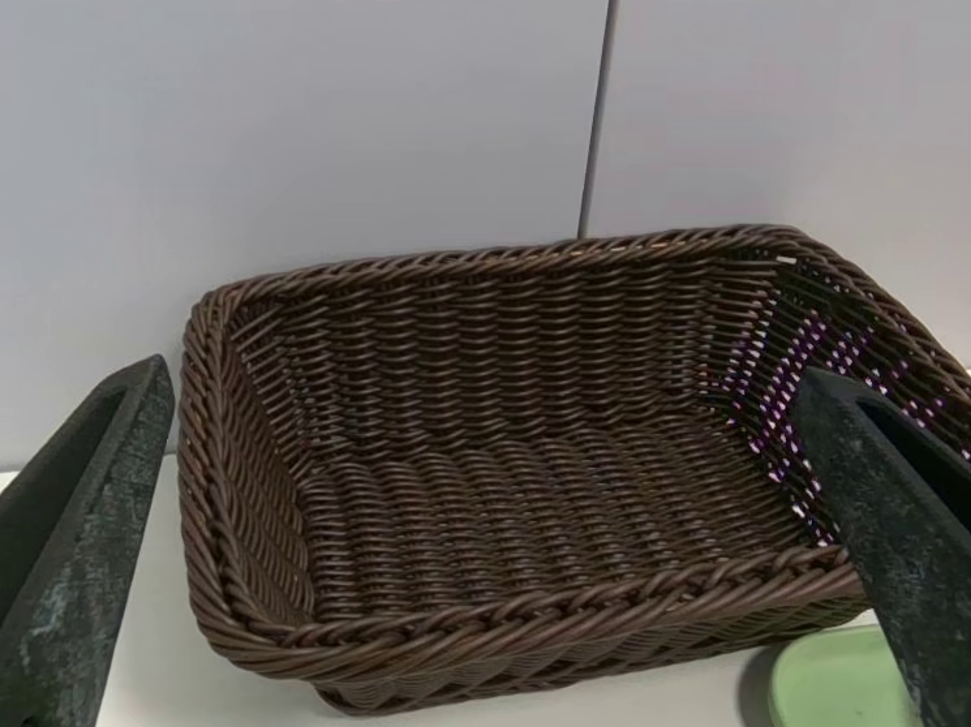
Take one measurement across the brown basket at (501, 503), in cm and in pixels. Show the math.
Physical span ≈ 18.7 cm
Edge pixels: (583, 242), (645, 667)
Apparent span = √((645 - 583)² + (667 - 242)²) = 429 px
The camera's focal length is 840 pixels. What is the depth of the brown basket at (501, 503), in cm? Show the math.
Depth = focal length × physical span / apparent span = 840 × 18.7 / 429 = 36.6 cm
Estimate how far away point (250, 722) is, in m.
0.33
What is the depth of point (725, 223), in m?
0.40
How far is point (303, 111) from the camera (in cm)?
33.6
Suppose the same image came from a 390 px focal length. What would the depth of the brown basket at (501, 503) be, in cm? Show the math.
Depth = focal length × physical span / apparent span = 390 × 18.7 / 429 = 17.0 cm
